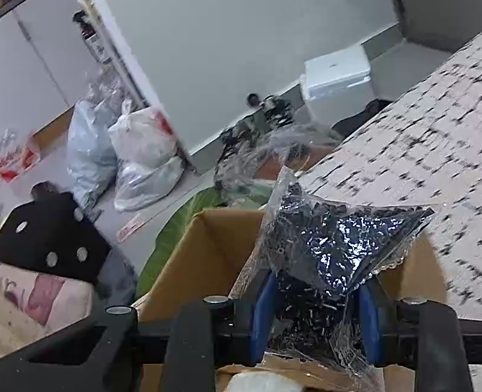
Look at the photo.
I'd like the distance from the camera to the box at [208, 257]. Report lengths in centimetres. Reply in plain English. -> The distance between the lens and the box at [208, 257] is 30.5 cm.
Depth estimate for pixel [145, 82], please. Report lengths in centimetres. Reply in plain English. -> The depth of pixel [145, 82] is 124.6 cm.
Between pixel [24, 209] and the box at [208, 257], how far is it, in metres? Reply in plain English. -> The vector from the box at [208, 257] to pixel [24, 209] has a length of 1.112 m.
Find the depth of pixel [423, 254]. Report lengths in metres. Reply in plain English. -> The camera is separated from pixel [423, 254] by 0.202 m.
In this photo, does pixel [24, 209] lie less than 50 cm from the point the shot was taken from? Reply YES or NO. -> NO.
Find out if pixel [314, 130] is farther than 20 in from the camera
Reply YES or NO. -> YES.
